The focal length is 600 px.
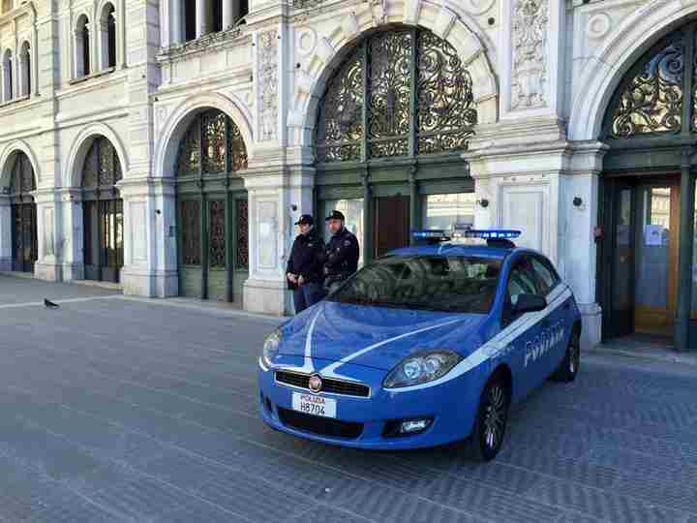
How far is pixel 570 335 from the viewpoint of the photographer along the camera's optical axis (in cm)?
671

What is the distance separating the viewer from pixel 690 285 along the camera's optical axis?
8.20 m

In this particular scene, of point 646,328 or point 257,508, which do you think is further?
point 646,328

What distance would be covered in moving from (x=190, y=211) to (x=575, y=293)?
31.4 ft

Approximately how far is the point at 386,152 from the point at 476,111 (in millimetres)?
1916

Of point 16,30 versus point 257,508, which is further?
point 16,30

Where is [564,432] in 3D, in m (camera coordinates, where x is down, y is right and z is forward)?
(1.46, 1.85, 5.12)

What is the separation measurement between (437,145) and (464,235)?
407 centimetres

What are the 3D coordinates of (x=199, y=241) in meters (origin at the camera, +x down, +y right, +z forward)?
(-0.48, -3.59, 14.44)

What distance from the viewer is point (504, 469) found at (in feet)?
14.2

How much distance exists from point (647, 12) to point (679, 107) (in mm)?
1329

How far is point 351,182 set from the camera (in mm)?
11383

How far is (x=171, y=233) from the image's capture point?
48.9 feet

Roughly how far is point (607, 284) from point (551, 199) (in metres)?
1.60

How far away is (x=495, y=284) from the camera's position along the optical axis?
16.7ft

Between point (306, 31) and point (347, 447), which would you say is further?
point (306, 31)

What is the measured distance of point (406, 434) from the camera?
4059 millimetres

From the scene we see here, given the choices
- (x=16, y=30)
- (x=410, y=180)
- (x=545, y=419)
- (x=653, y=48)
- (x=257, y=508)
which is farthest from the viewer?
(x=16, y=30)

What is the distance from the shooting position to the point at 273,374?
175 inches

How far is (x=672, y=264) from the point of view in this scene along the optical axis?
29.6ft

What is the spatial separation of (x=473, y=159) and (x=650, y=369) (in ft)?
12.7

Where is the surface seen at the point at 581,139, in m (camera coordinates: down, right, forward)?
(-1.72, 3.29, 8.45)

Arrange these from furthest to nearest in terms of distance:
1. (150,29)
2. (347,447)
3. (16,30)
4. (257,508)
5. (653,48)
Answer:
(16,30), (150,29), (653,48), (347,447), (257,508)
